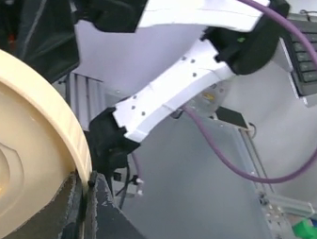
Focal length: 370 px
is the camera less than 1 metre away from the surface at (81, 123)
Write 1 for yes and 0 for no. 1
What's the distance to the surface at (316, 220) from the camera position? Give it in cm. 103.1
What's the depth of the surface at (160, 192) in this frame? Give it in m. 0.791
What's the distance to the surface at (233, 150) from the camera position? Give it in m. 1.056
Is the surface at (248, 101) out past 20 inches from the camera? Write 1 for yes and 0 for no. 1
